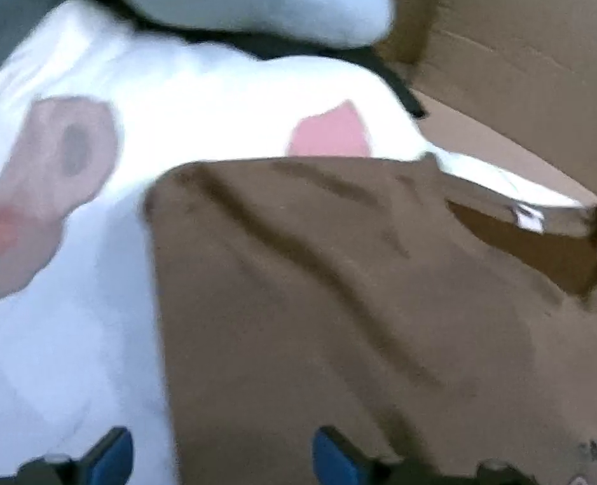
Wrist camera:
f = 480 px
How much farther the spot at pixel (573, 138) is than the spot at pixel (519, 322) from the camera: 7.5 inches.
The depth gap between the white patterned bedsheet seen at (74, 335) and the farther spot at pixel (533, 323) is 2.1 inches.
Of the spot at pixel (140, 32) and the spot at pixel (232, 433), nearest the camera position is the spot at pixel (232, 433).
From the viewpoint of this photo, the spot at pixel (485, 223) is 11.8 inches away.
